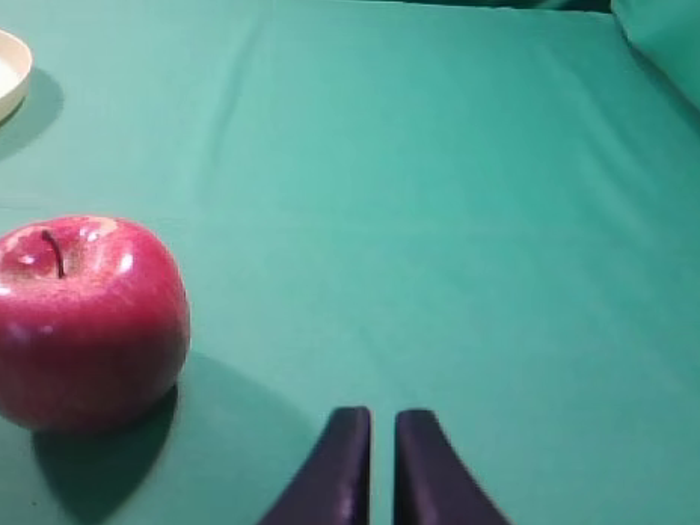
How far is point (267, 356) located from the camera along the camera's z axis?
0.320 m

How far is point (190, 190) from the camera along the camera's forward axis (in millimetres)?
417

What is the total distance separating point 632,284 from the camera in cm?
36.0

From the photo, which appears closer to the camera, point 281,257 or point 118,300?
point 118,300

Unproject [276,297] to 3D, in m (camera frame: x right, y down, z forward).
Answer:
(-0.034, 0.017, 0.349)

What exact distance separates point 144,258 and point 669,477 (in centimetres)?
20.8

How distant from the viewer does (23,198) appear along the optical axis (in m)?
0.407

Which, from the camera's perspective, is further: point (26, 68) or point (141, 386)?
point (26, 68)

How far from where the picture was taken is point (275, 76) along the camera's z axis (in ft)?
1.757

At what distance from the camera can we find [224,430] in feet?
0.950

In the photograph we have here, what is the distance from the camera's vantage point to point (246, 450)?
0.283 metres

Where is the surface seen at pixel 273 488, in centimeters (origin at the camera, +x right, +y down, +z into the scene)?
(-2.7, 8.1, 27.0)

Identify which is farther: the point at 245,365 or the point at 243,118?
the point at 243,118

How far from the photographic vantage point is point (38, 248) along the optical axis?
0.268m

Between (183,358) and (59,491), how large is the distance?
0.061 metres

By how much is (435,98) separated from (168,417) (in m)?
0.309

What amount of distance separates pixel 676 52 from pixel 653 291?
0.242 metres
